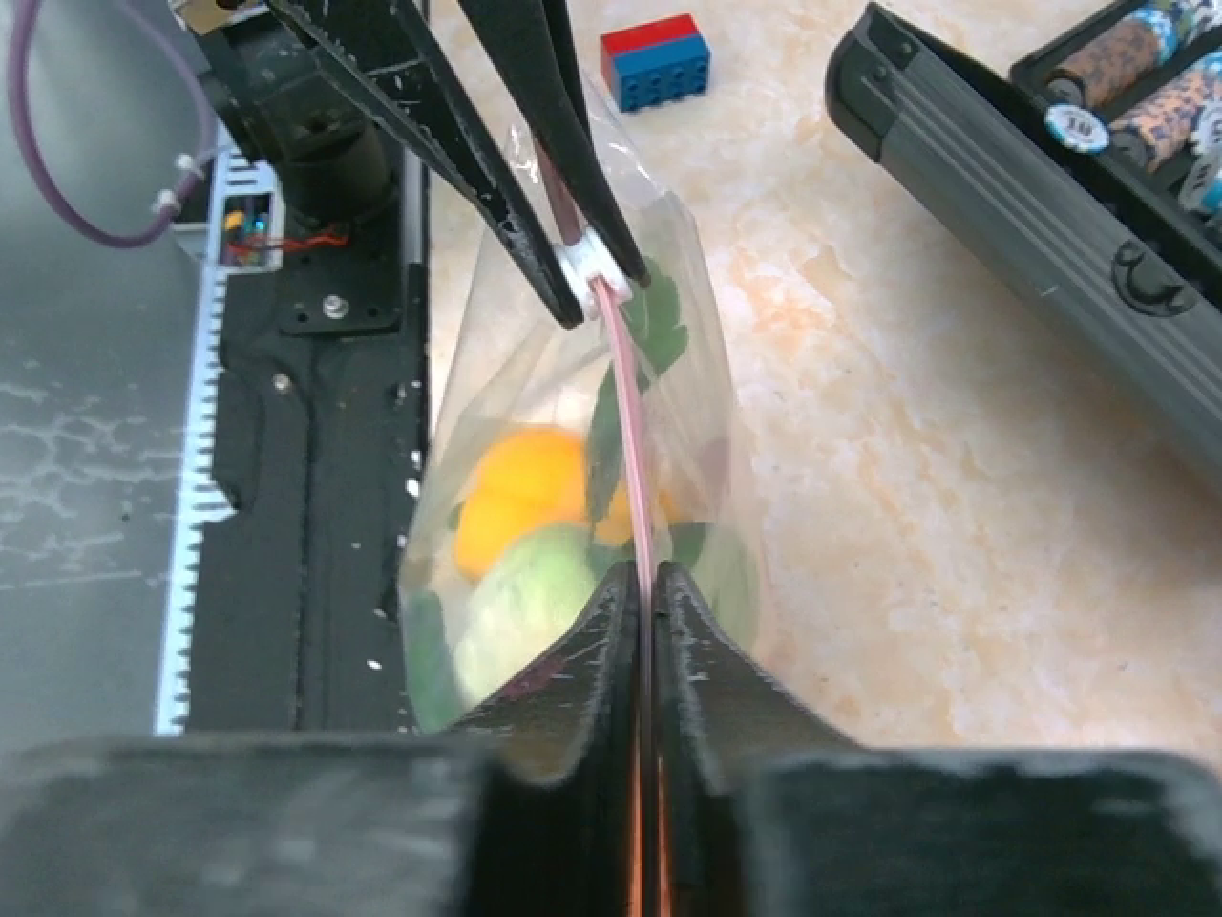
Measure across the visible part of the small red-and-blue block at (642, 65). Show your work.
True size ≈ 7.0 cm
Opposite edges: (604, 76), (707, 49)
Size in pixels = √((707 − 604)² + (76 − 49)²) = 106 px
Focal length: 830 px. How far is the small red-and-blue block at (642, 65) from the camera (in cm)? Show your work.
Distance from the camera = focal length × true size / size in pixels = 830 × 7.0 / 106 = 54.8 cm
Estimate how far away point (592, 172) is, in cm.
14.3
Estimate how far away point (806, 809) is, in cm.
3.2
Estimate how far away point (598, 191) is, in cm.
14.5
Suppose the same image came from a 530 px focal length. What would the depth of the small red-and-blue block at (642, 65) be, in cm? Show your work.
Distance from the camera = focal length × true size / size in pixels = 530 × 7.0 / 106 = 35.0 cm
